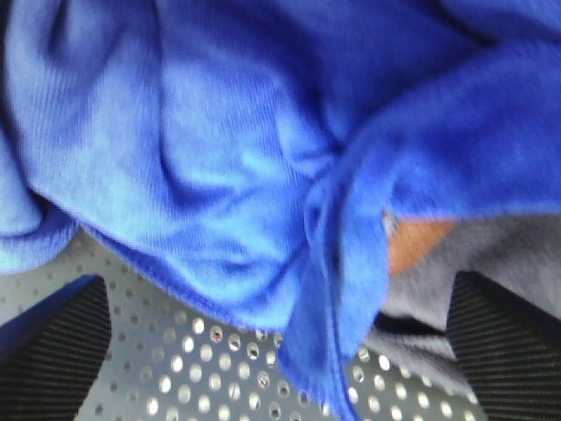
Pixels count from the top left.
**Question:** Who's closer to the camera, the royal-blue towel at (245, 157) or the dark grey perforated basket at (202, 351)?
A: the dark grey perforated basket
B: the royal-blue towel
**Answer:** B

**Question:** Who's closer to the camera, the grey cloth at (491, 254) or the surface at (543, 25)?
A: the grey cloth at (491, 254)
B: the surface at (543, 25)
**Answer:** B

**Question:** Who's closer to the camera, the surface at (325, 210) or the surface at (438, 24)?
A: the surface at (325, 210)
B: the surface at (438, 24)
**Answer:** B

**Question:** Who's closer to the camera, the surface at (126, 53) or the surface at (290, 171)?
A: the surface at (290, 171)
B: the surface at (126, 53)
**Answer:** B

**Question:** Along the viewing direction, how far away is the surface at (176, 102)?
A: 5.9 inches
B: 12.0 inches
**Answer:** A

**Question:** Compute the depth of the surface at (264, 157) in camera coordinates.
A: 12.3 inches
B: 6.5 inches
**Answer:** B

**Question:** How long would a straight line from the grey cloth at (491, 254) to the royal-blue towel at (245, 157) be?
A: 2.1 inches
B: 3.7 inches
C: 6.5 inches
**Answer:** B

